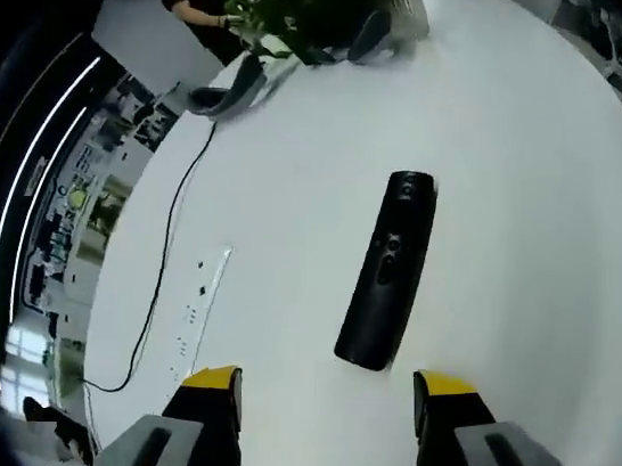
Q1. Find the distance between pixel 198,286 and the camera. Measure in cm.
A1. 26.5

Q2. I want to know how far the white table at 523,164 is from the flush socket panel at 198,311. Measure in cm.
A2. 37.4

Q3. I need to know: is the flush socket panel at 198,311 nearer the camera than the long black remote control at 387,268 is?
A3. No.

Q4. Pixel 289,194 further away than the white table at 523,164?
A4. Yes.

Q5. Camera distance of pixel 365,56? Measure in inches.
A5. 11.6

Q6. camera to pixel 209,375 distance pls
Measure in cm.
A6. 9.0

